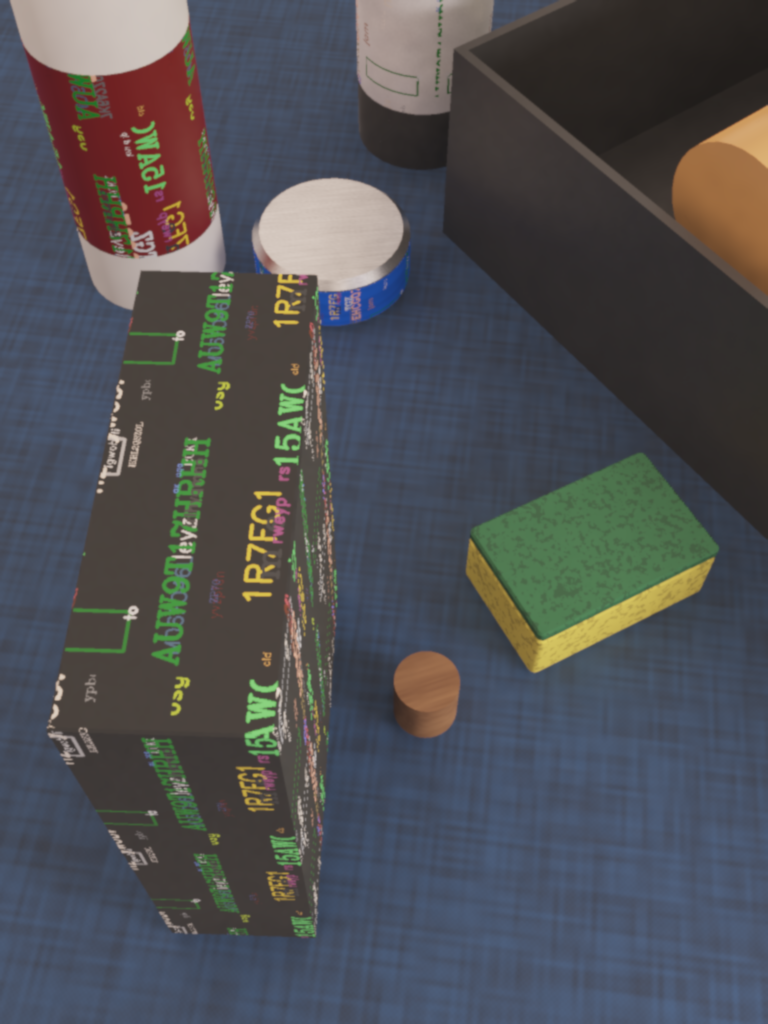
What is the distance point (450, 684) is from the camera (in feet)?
1.586

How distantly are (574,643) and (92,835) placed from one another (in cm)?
21.9

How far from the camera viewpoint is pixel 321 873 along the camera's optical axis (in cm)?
46.8

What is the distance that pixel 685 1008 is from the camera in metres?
0.441

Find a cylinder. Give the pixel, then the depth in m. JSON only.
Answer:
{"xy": [426, 694], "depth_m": 0.481}

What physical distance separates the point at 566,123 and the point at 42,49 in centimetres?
29.5

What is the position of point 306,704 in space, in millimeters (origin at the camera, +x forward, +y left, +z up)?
(374, 25, -62)

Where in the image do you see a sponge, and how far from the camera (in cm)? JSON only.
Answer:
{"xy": [588, 560], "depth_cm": 50.4}

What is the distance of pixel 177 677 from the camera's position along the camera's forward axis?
0.291 m

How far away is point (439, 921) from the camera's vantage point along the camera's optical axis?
0.458 meters

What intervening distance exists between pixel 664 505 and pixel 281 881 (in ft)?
0.797

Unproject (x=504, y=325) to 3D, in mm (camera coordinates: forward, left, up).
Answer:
(629, -65, 101)

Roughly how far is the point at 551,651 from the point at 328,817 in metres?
0.118

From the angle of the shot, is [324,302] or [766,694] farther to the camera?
[324,302]

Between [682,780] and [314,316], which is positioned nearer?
[314,316]

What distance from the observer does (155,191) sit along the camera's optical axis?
56.7 centimetres

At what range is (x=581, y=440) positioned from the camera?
1.925 feet

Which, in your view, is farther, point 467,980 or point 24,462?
point 24,462

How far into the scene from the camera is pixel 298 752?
34.9cm
